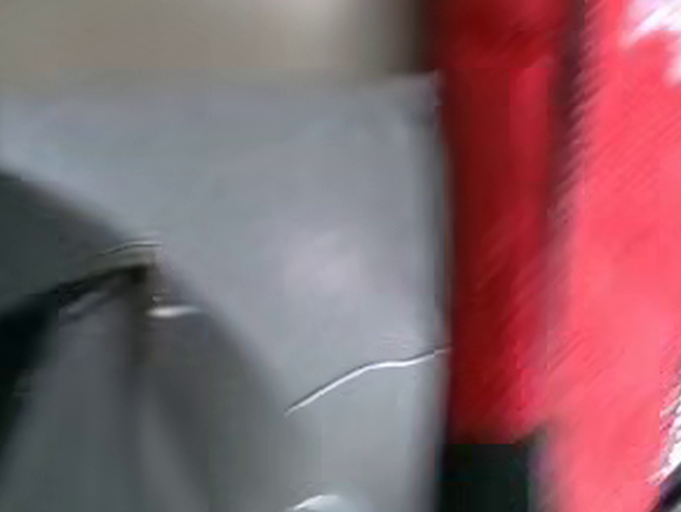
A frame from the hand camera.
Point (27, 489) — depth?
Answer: 0.070m
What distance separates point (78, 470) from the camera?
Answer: 0.081m
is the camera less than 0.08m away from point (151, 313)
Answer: nope
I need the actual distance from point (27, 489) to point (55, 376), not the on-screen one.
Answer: 0.012m
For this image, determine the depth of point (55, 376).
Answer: 0.079m
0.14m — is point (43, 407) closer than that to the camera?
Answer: yep
